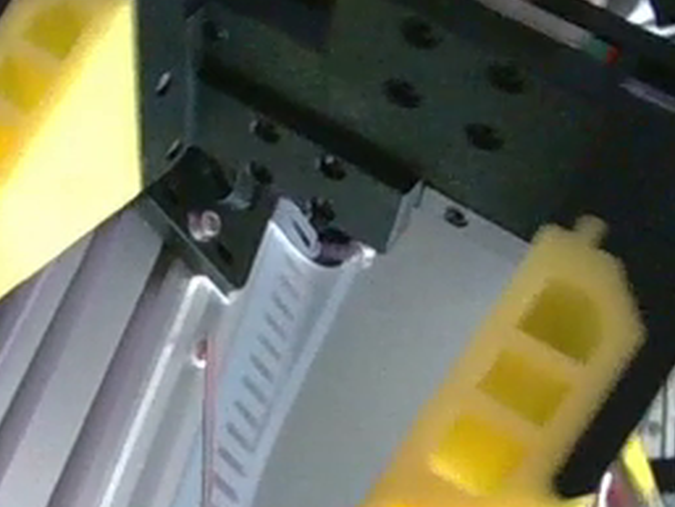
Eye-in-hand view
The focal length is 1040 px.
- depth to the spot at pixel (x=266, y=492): 0.425m
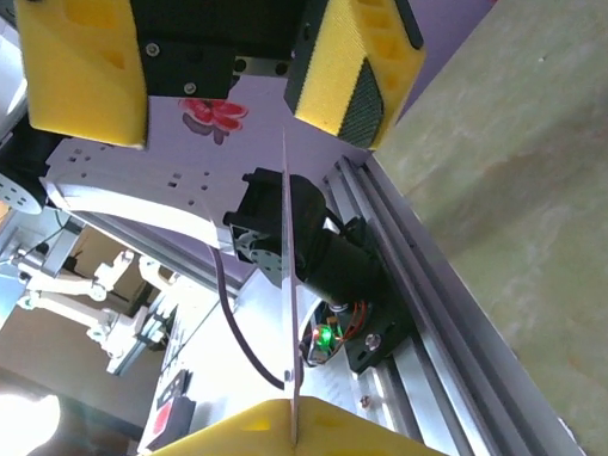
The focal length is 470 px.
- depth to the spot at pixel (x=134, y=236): 0.760m
